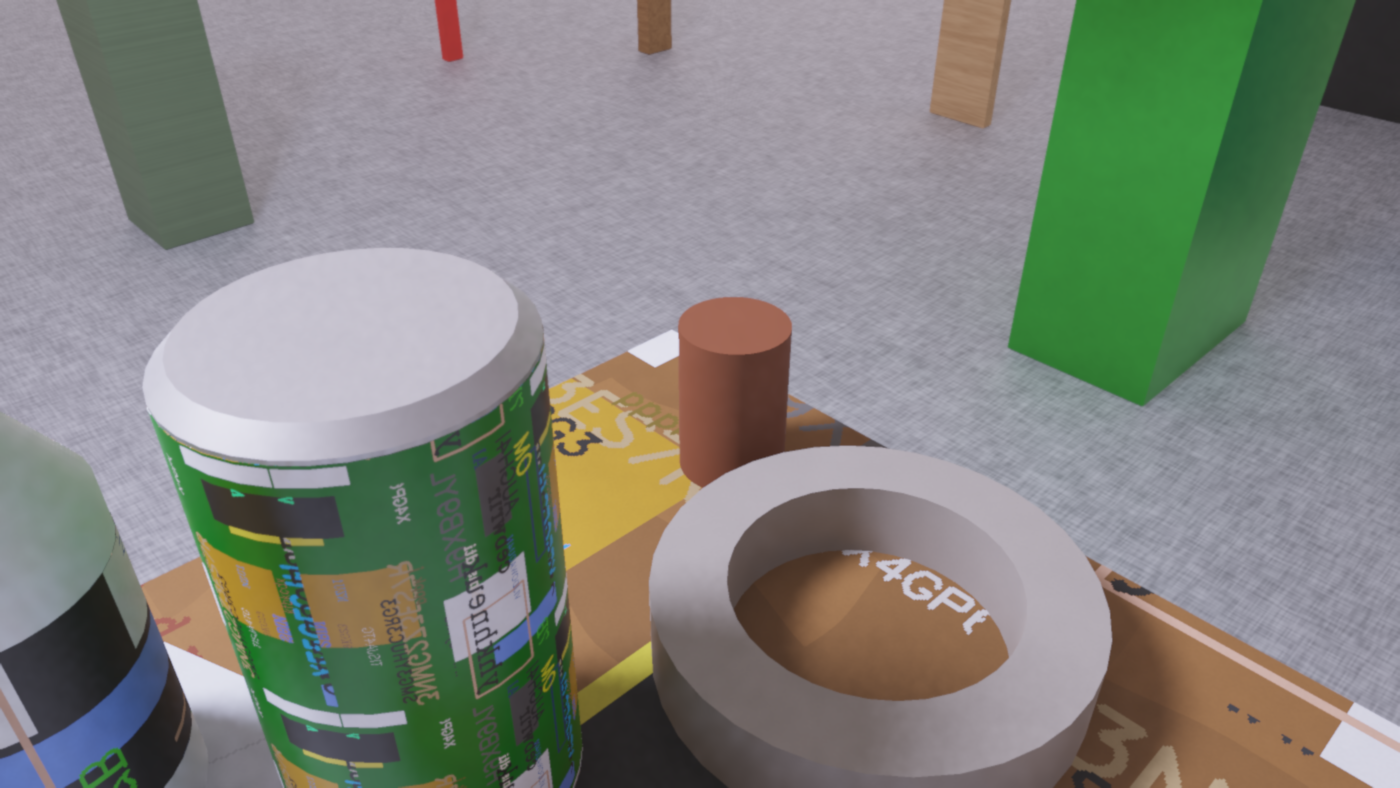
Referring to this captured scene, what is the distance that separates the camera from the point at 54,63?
123.13 inches

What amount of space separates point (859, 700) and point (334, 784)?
11.2 centimetres

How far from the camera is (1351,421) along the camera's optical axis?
162.7 cm

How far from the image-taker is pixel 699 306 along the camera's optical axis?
329mm

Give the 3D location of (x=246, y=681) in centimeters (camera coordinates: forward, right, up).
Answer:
(19.9, -8.7, -5.5)

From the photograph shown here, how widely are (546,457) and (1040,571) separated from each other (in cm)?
14.7

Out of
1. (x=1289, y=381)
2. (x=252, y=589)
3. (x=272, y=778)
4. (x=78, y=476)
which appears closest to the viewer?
(x=252, y=589)

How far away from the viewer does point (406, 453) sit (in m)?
0.158

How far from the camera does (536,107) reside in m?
2.817

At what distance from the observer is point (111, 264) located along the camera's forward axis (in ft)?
6.729

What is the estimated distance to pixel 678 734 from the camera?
0.257 meters

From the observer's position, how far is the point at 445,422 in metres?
0.160

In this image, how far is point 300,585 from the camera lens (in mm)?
168

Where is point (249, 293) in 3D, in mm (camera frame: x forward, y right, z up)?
(187, -81, 18)

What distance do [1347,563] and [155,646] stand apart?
1.501 metres

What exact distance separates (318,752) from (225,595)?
0.120 feet

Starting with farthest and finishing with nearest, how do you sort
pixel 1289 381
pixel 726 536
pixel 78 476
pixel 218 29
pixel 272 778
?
pixel 218 29
pixel 1289 381
pixel 726 536
pixel 272 778
pixel 78 476

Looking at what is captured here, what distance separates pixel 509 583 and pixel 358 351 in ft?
0.159

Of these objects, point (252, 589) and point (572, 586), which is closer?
point (252, 589)

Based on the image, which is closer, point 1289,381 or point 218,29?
point 1289,381

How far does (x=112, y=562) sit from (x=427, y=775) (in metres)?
0.075

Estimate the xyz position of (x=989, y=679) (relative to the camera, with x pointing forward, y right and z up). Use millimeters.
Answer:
(242, 67, -66)
